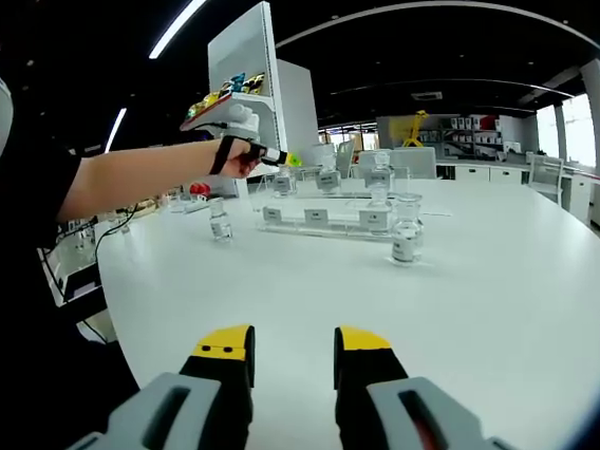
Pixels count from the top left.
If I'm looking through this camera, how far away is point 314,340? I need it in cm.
Around 18.1 centimetres
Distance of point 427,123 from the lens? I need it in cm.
Around 444.8 centimetres
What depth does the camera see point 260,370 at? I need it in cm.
Around 15.2 centimetres
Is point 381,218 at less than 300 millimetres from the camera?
No
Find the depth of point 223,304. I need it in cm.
Around 24.7 centimetres
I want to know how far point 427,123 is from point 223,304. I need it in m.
Around 5.928 metres
